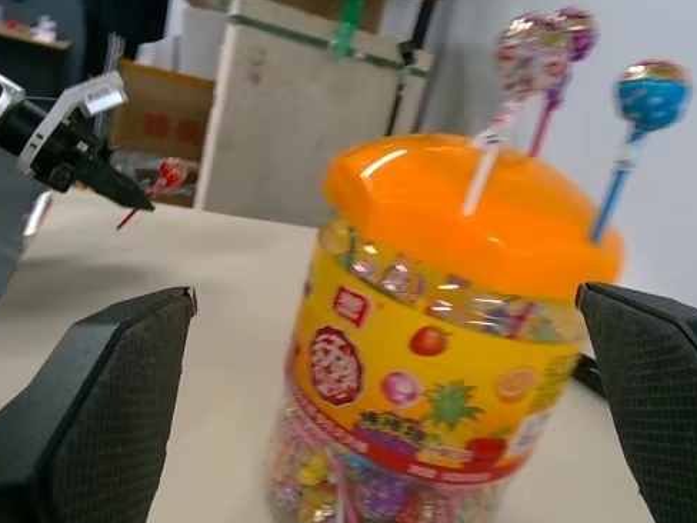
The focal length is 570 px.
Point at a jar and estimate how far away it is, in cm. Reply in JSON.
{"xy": [423, 402], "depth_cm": 23.8}
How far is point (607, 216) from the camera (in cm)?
22.6
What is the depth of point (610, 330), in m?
0.092
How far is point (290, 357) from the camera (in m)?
0.286
